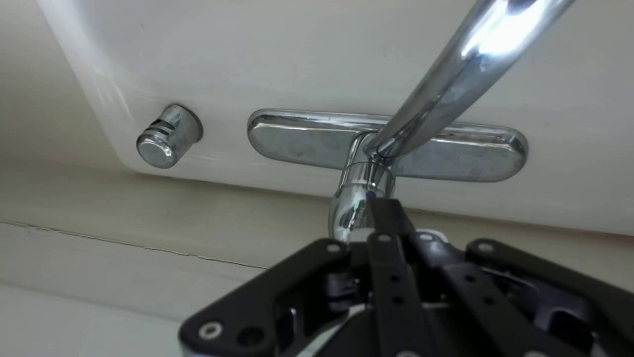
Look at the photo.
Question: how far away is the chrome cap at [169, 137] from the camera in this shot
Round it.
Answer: 36 centimeters

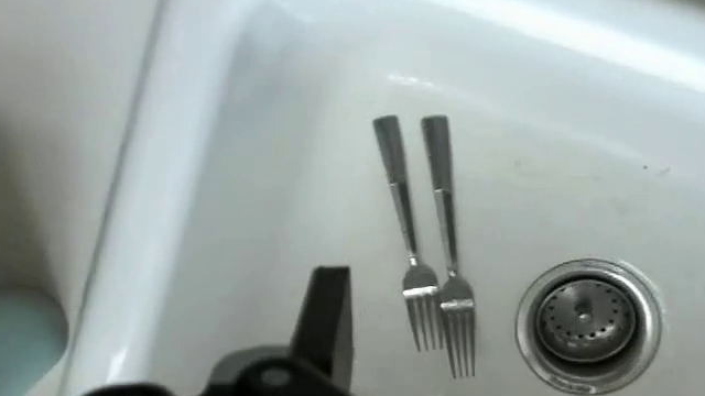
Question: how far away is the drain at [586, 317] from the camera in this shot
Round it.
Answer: 65 centimeters

